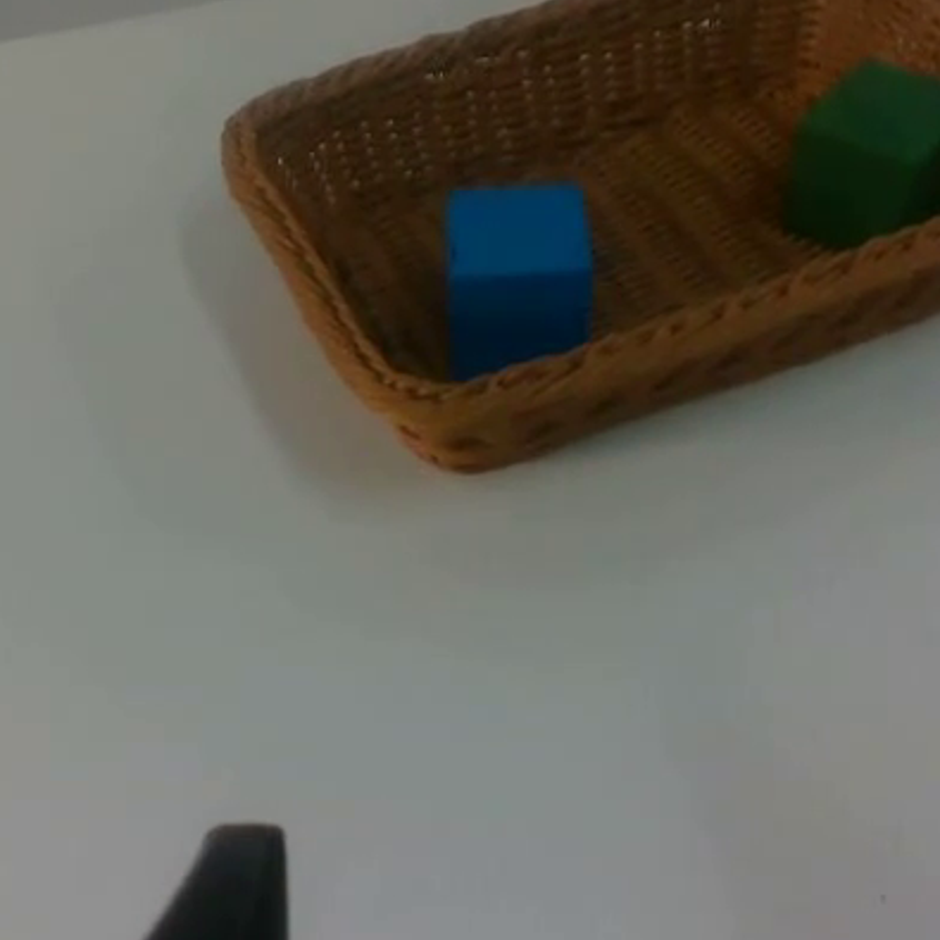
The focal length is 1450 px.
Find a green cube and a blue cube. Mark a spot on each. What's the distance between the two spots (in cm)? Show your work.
Green cube: at (884, 143), depth ≈ 52.4 cm
Blue cube: at (519, 239), depth ≈ 50.9 cm
Offset in the image plane ≈ 13.6 cm
Depth offset = 52.4 - 50.9 = 1.5 cm
Straight-line distance = √(offset in the image plane² + depth offset²) = √(13.6² + 1.5²) = 13.7 cm
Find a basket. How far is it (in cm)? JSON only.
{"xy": [658, 89], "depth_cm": 62.1}
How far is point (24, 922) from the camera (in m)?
0.426
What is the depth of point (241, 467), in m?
0.535
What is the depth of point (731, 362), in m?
0.517
